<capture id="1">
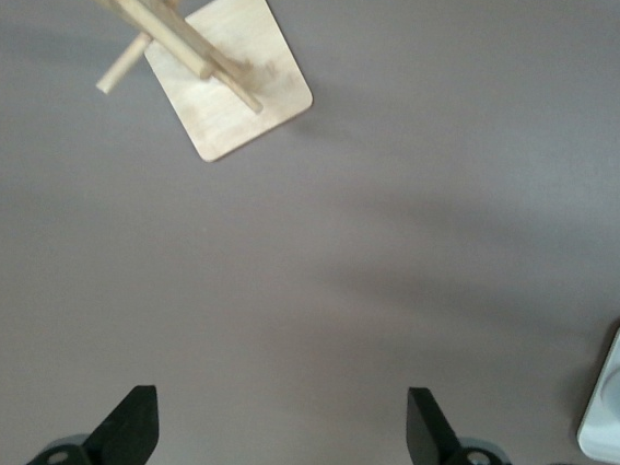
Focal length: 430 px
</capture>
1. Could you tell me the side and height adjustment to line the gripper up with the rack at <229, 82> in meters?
0.062 left, 0.194 up
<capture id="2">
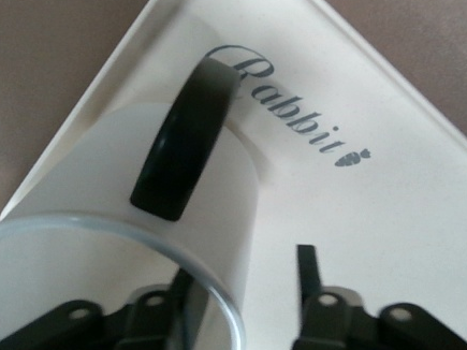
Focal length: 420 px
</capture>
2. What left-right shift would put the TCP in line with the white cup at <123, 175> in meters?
0.036 left
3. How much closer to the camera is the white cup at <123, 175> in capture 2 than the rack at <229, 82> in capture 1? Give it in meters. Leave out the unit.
0.255
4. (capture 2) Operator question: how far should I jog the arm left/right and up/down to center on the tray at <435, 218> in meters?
0.089 right, 0.012 up
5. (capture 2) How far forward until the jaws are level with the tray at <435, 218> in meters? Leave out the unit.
0.045
